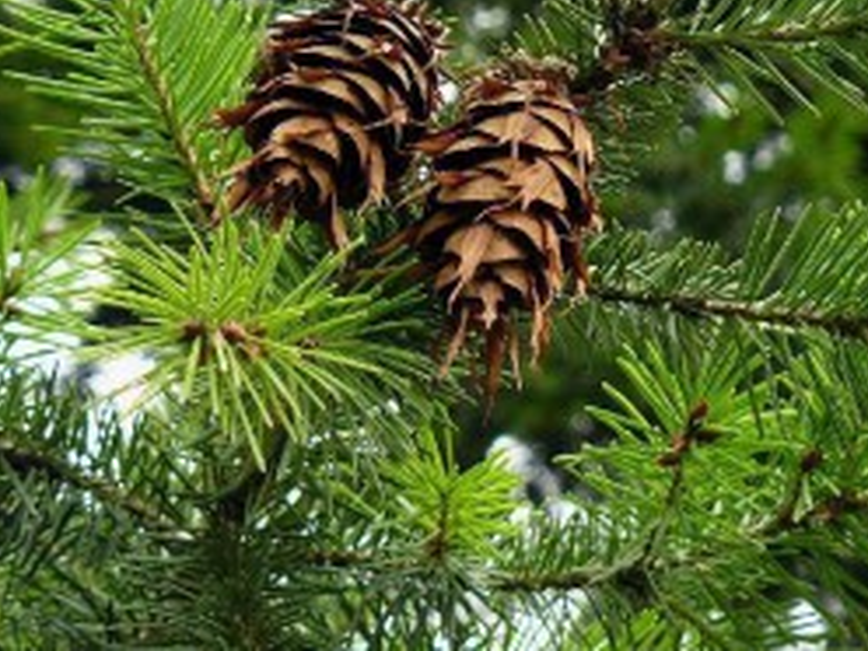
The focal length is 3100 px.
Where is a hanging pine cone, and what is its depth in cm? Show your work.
Pixel: (509, 211)
Edges: (488, 393), (526, 75)
Span in the image = √((526 − 488)² + (393 − 75)²) = 320 px
Actual span ≈ 6.7 cm
Depth = focal length × actual span ÷ span in the image = 3100 × 6.7 ÷ 320 = 64.9 cm
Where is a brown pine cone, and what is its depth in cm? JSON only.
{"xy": [337, 110], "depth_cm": 66.0}
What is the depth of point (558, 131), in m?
0.666
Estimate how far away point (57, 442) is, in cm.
73.7
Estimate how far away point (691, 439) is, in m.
0.728
